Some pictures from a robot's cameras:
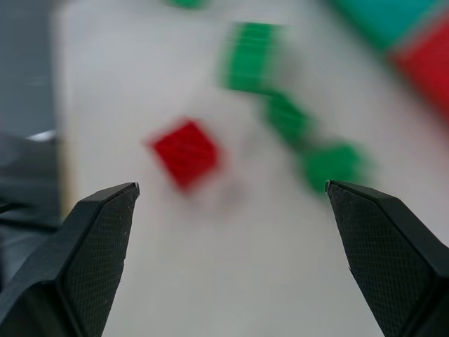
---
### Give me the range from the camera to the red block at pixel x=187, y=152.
The picture puts the red block at pixel x=187, y=152 at a depth of 15.8cm.

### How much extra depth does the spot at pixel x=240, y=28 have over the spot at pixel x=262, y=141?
Measured from the camera, the spot at pixel x=240, y=28 sits behind the spot at pixel x=262, y=141 by 3.0cm.

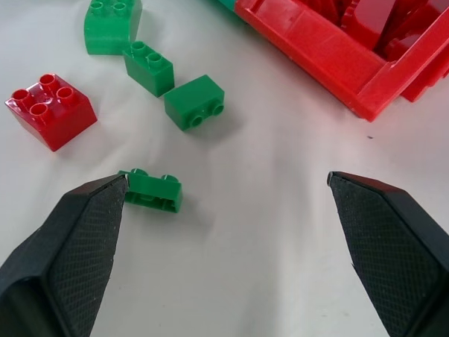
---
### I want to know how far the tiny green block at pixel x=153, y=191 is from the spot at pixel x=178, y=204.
Going straight from the tiny green block at pixel x=153, y=191 to the spot at pixel x=178, y=204 covers 1.5cm.

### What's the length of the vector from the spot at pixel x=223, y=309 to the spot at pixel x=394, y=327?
The spot at pixel x=223, y=309 and the spot at pixel x=394, y=327 are 7.6cm apart.

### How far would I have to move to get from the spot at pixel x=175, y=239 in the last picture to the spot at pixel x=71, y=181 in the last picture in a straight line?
The 3D distance between the spot at pixel x=175, y=239 in the last picture and the spot at pixel x=71, y=181 in the last picture comes to 6.7cm.

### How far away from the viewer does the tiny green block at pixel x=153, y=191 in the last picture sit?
The tiny green block at pixel x=153, y=191 in the last picture sits 14.8cm from the camera.

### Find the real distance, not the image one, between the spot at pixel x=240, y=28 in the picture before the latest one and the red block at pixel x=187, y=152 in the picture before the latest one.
The distance from the spot at pixel x=240, y=28 in the picture before the latest one to the red block at pixel x=187, y=152 in the picture before the latest one is 11.3cm.

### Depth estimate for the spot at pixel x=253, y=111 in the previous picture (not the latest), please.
The range from the camera to the spot at pixel x=253, y=111 in the previous picture (not the latest) is 18.8cm.

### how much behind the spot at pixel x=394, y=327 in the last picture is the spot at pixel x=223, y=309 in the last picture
The front-to-back separation from the spot at pixel x=394, y=327 in the last picture back to the spot at pixel x=223, y=309 in the last picture is 6.0cm.

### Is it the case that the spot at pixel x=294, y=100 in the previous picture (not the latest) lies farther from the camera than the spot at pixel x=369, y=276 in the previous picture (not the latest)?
yes

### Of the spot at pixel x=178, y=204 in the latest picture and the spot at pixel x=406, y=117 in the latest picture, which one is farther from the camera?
Measured from the camera, the farther of the spot at pixel x=406, y=117 in the latest picture and the spot at pixel x=178, y=204 in the latest picture is the spot at pixel x=406, y=117 in the latest picture.

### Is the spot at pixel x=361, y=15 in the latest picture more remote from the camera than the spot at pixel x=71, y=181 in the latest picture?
yes

